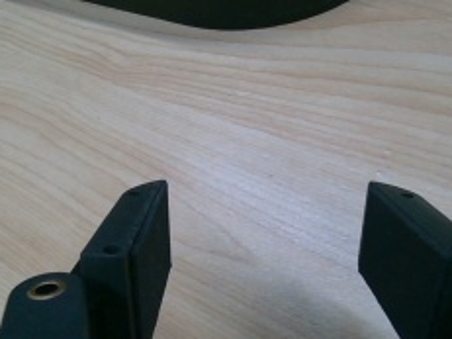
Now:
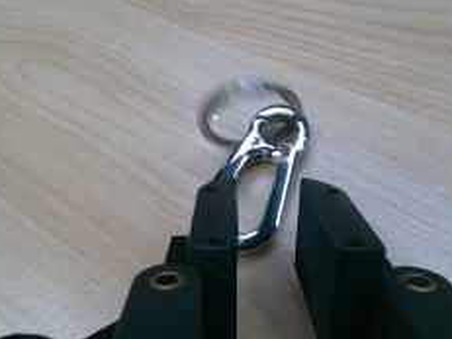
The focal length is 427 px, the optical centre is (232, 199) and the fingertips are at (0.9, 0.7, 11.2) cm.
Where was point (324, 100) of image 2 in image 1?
[218, 134]
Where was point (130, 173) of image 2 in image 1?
[58, 201]
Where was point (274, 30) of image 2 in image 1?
[184, 82]
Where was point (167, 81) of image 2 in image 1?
[95, 127]
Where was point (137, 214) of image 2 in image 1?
[61, 234]
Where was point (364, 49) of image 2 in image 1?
[255, 93]
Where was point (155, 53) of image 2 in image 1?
[88, 105]
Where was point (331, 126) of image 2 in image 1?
[221, 154]
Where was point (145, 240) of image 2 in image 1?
[65, 254]
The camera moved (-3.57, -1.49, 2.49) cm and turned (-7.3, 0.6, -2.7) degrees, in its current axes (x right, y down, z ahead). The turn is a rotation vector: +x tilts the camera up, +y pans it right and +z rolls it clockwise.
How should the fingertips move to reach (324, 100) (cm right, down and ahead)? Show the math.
In image 1: (218, 134)
Lens distortion: small
With the camera's turn undone = (218, 134) rotated by (7.3, -0.6, 2.7) degrees = (218, 76)
Parallax in x = 218 − 324 = -106 px
Pixels from centre = 218 − 232 = -14 px
Depth = (focal length × move right − pixels from centre × move ahead) / parallax = (427 × (-3.57) − (-14) × 2.49) / (-106) = (-1524.39 − (-34.86)) / (-106) = -1489.53 / (-106) = 14.1 cm
Right of the camera = (x − centre x) × depth / focal length = (324 − 232) × 14.1 / 427 = 3.0 cm
Down from the camera = (y − centre y) × depth / focal length = (100 − 199) × 14.1 / 427 = -3.3 cm
From the fingertips = (right, down, depth) − fingertips = (3.0, -3.3, 14.1) − (0.9, 0.7, 11.2) = (2.1, -4.0, 2.9) cm
Between the fingers? no
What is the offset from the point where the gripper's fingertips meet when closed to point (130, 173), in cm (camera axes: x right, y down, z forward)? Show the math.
In image 1: (58, 201)
Lens distortion: small
With the camera's turn undone = (58, 201) rotated by (7.3, -0.6, 2.7) degrees = (53, 138)
Parallax in x = 53 − 130 = -77 px
Pixels from centre = 53 − 232 = -179 px
Depth = (focal length × move right − pixels from centre × move ahead) / parallax = (427 × (-3.57) − (-179) × 2.49) / (-77) = (-1524.39 − (-445.71)) / (-77) = -1078.68 / (-77) = 14.0 cm
Right of the camera = (x − centre x) × depth / focal length = (130 − 232) × 14.0 / 427 = -3.3 cm
Down from the camera = (y − centre y) × depth / focal length = (173 − 199) × 14.0 / 427 = -0.9 cm
From the fingertips = (right, down, depth) − fingertips = (-3.3, -0.9, 14.0) − (0.9, 0.7, 11.2) = (-4.2, -1.6, 2.8) cm
Between the fingers? no
